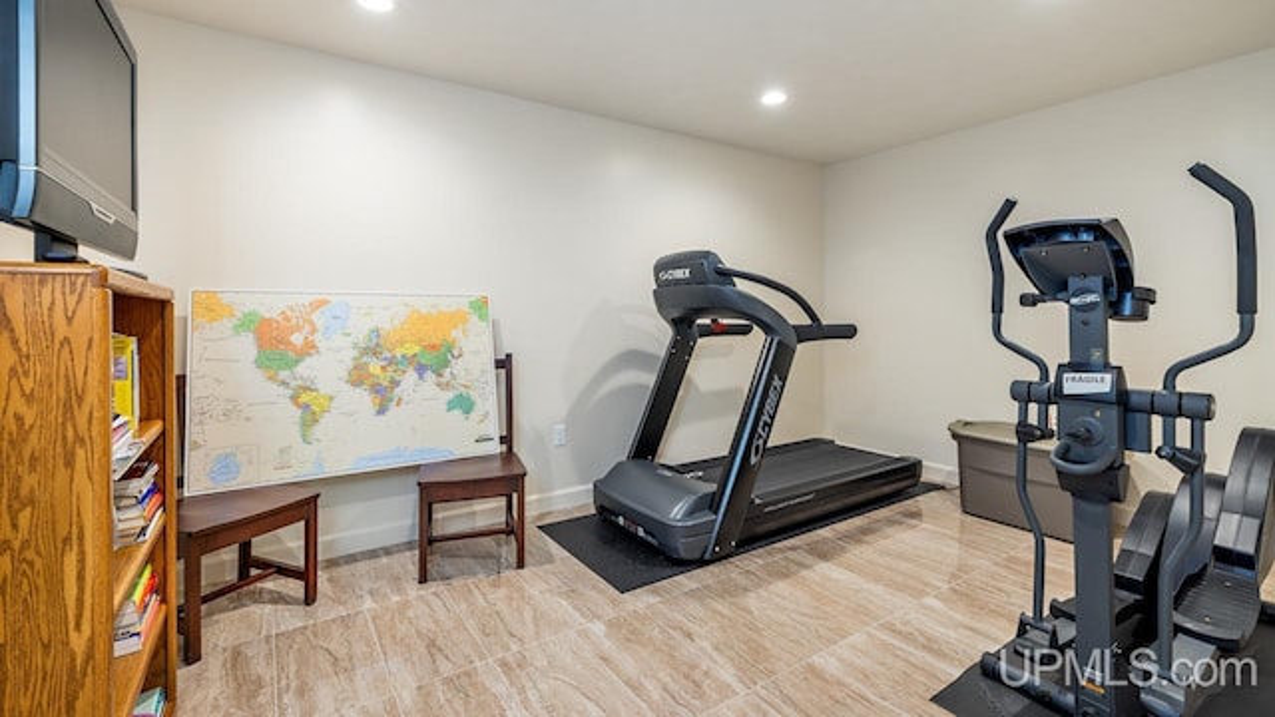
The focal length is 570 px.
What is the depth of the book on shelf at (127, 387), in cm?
153.1
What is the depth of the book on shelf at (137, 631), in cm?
146.5
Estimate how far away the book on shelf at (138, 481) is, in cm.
158.6
